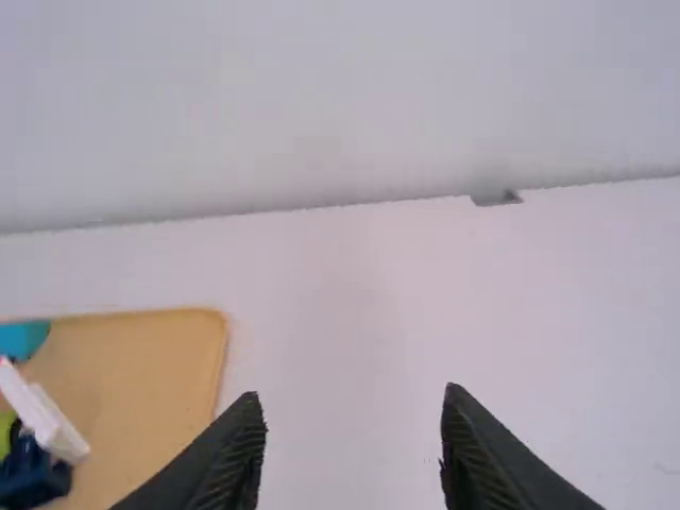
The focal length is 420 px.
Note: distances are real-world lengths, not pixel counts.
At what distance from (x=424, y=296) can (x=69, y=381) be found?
0.335 metres

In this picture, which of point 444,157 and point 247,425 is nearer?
point 247,425

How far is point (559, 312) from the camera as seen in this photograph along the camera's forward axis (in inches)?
15.91

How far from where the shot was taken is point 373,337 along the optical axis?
388 mm

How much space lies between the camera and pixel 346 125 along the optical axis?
525mm

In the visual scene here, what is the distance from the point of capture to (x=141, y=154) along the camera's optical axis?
20.43 inches

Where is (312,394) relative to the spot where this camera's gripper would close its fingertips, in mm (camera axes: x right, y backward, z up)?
(-31, -250, -78)

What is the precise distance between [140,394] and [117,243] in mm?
245

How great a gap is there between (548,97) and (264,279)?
42.5cm

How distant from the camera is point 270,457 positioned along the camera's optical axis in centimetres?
30.5

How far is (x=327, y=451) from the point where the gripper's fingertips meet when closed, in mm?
239

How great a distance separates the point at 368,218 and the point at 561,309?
25.1 cm

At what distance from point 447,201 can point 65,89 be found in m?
0.479

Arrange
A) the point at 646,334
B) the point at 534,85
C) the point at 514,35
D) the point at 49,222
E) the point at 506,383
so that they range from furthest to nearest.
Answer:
the point at 49,222, the point at 534,85, the point at 514,35, the point at 646,334, the point at 506,383

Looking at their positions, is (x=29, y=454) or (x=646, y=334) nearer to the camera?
(x=29, y=454)

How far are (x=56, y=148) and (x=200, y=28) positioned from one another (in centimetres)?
23.6

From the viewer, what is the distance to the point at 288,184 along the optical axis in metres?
0.567

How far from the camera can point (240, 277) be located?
0.460 metres

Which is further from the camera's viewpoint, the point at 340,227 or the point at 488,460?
the point at 340,227

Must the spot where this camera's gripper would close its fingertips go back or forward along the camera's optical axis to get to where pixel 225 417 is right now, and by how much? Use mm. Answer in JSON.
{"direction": "back", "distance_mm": 17}

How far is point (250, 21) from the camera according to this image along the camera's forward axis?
439mm

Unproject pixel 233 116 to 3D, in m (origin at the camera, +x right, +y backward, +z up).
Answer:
(-0.141, -0.502, 0.173)

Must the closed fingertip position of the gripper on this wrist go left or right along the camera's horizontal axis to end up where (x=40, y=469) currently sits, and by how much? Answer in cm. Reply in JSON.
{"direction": "left", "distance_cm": 20.3}

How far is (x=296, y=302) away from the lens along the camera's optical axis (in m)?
0.427

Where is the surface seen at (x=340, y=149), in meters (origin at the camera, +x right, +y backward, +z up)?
(-0.011, -0.543, 0.144)

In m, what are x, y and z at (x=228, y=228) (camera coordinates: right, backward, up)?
(-0.154, -0.532, 0.039)

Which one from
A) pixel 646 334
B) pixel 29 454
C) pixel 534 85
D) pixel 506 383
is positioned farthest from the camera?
pixel 534 85
